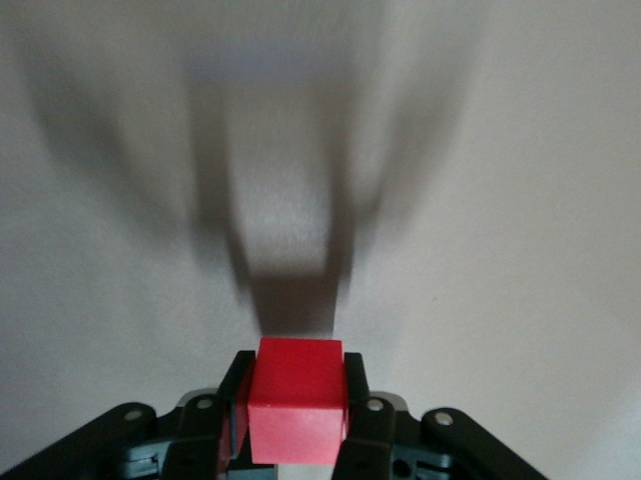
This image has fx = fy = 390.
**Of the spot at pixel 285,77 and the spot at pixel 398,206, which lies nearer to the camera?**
spot at pixel 285,77

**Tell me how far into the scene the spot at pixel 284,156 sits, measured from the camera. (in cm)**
13.7

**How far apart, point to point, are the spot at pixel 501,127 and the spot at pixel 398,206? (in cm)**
4.5

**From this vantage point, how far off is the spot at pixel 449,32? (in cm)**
11.7

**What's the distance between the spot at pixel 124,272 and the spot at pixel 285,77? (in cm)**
10.6

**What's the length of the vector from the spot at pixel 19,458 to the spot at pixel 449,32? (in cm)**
32.5

